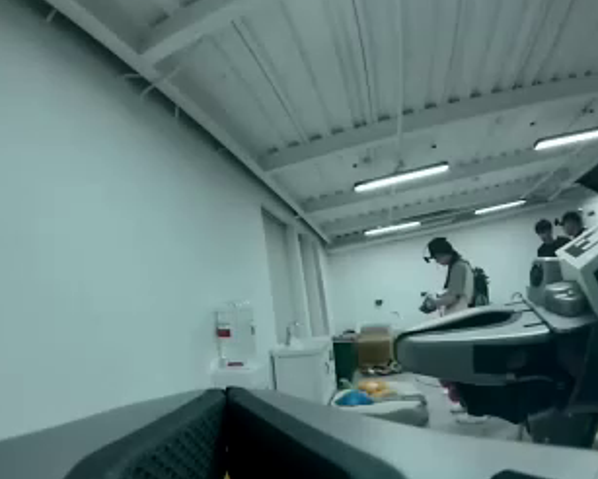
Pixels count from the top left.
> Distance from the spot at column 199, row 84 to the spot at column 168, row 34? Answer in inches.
approximately 29.5 inches
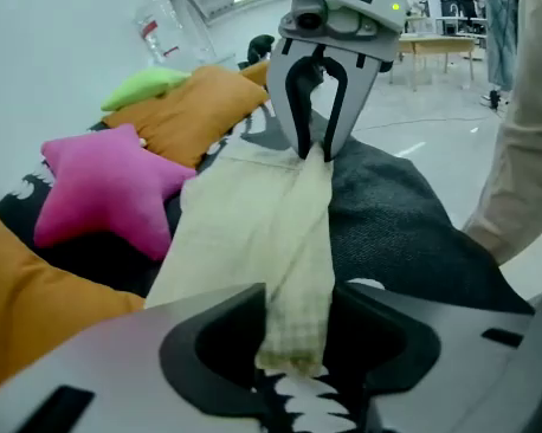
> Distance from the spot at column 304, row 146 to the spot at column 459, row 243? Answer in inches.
approximately 7.5 inches
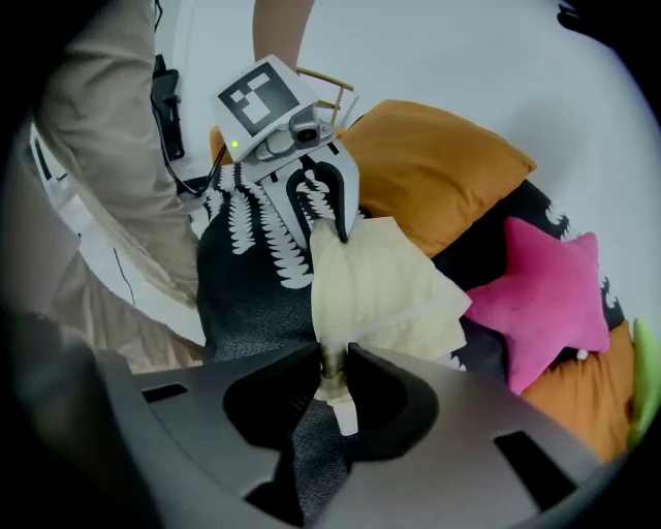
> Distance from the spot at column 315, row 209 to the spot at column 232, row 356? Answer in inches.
approximately 12.1 inches
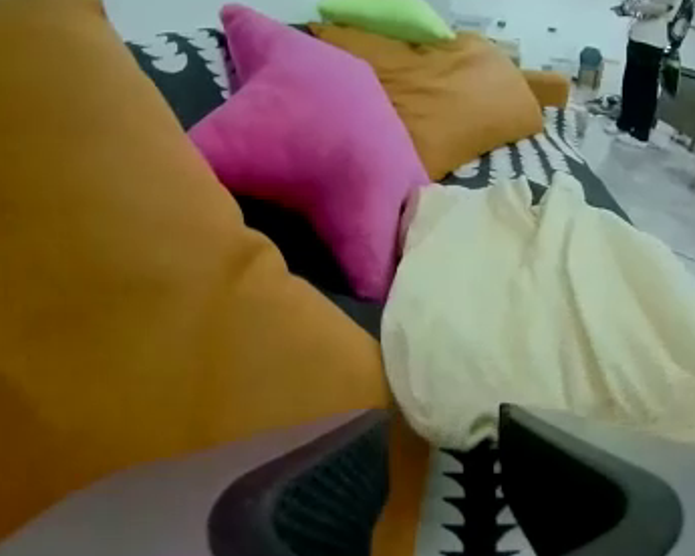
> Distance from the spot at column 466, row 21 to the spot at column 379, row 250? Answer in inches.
approximately 99.5 inches
